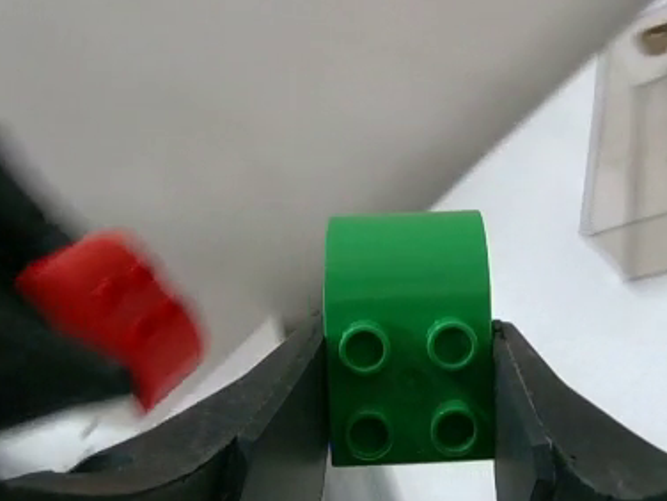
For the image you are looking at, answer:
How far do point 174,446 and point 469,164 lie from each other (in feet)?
2.40

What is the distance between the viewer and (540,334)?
523 mm

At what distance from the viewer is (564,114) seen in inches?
26.22

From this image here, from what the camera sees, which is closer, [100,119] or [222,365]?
[100,119]

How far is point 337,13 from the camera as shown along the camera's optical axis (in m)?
0.69

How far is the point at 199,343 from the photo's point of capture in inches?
10.48

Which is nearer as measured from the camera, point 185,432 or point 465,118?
point 185,432

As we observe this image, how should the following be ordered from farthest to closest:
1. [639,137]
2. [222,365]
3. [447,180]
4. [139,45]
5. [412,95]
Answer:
[222,365]
[447,180]
[412,95]
[139,45]
[639,137]

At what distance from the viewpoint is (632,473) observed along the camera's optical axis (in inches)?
2.64

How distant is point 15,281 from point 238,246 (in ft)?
1.62

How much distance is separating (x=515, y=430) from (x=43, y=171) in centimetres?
69.7

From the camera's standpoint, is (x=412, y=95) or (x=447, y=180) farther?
(x=447, y=180)

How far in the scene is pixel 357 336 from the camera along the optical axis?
0.13m

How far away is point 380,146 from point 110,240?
1.725 feet

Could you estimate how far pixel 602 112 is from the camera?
1.780 feet

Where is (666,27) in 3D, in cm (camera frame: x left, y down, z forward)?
(-28.2, -19.0, 55.6)

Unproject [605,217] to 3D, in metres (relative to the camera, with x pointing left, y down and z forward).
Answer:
(-0.200, -0.024, 0.492)

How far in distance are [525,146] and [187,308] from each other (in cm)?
50.1

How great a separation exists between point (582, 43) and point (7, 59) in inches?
22.41

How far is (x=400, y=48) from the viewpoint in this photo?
713 millimetres

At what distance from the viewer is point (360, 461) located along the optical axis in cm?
13.1

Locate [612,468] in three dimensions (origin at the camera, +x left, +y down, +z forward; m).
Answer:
(-0.029, 0.023, 0.069)

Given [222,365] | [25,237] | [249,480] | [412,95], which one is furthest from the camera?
[222,365]
